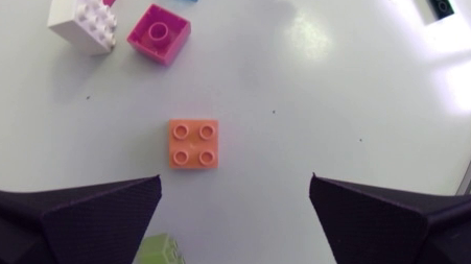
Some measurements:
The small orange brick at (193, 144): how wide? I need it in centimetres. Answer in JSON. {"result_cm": 3.2}
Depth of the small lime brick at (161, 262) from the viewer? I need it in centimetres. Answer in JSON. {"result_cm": 12.8}
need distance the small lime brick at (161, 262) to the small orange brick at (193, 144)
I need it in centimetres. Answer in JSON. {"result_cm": 8.1}
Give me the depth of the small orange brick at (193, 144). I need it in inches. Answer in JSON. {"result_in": 5.7}
